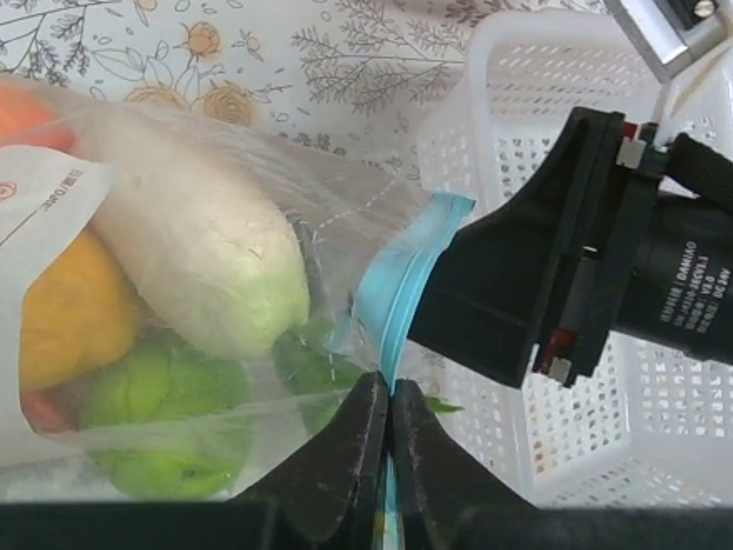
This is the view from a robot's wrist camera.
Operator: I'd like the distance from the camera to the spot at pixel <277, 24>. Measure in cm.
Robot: Roughly 40cm.
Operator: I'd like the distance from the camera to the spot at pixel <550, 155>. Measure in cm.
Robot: Roughly 22cm.
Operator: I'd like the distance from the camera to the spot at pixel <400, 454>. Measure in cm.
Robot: Roughly 10cm.
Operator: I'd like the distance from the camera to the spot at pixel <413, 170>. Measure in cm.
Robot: Roughly 44cm.
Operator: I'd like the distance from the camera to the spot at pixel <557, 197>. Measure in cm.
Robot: Roughly 22cm.
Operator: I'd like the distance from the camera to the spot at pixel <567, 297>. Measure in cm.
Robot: Roughly 23cm.
